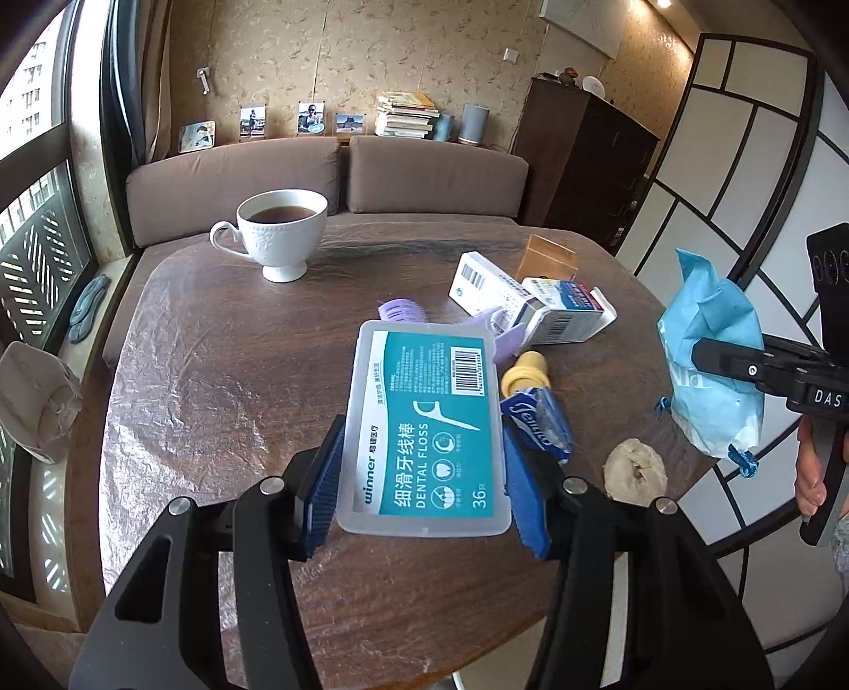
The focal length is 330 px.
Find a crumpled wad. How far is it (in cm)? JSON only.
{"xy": [634, 469], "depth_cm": 18.7}
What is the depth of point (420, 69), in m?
1.18
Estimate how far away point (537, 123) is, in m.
1.43
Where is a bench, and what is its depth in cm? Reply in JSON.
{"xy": [433, 177], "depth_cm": 133.6}
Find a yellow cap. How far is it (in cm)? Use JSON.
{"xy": [523, 374], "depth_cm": 22.3}
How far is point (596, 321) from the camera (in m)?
0.29
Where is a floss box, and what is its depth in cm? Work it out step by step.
Pixel: (424, 424)
Endpoints: (345, 425), (501, 434)
Span in pixels = √((501 − 345)² + (434 − 425)²) = 156 px
Physical span ≈ 5.1 cm
Depth = focal length × physical span / span in pixels = 330 × 5.1 / 156 = 10.8 cm
